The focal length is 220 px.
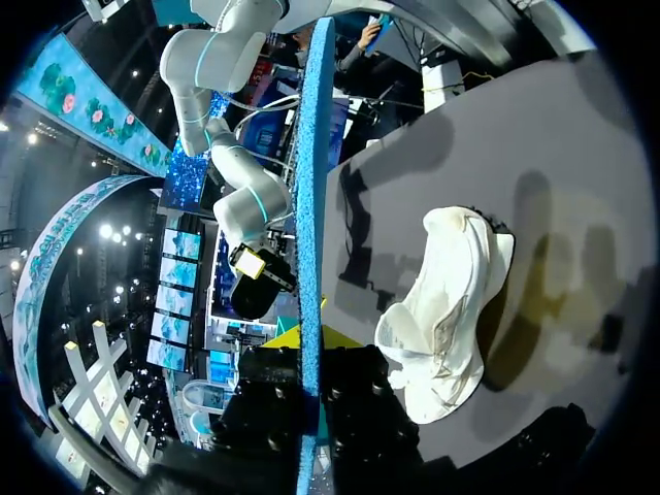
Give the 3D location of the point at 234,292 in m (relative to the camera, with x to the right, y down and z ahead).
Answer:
(-0.137, 0.071, 0.316)

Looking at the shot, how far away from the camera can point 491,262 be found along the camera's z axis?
0.655 ft

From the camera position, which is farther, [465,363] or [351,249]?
[351,249]

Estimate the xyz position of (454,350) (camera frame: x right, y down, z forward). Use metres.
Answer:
(0.134, 0.105, 0.174)

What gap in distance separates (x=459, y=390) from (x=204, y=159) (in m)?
2.576

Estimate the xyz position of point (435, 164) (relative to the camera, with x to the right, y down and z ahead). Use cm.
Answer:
(21.1, -15.3, 34.8)

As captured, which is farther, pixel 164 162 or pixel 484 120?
pixel 164 162

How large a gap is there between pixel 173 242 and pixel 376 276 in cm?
641.7

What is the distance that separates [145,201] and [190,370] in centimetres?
520.8

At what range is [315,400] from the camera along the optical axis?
0.215ft

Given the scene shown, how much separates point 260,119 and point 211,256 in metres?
4.544

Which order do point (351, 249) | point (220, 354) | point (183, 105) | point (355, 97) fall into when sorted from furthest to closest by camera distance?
point (220, 354) > point (355, 97) > point (351, 249) > point (183, 105)

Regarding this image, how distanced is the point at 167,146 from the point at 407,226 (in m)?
6.425

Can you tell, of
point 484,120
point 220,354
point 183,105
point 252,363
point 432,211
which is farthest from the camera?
point 220,354

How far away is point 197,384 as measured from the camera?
401.3 centimetres

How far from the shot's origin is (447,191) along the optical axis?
1.042 ft

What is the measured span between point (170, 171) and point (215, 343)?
5.350m

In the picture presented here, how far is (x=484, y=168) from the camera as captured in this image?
24.3 centimetres

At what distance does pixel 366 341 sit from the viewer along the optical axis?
458 mm

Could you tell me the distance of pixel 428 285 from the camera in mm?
222

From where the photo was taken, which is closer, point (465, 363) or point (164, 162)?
point (465, 363)

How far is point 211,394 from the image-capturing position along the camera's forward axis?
4.020m

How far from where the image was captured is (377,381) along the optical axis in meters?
0.068
